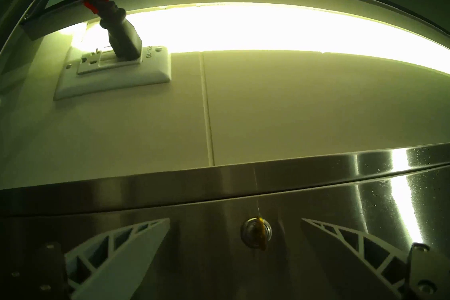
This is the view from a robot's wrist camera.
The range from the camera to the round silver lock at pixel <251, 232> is 139 millimeters.
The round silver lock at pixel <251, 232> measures 23 millimeters across.
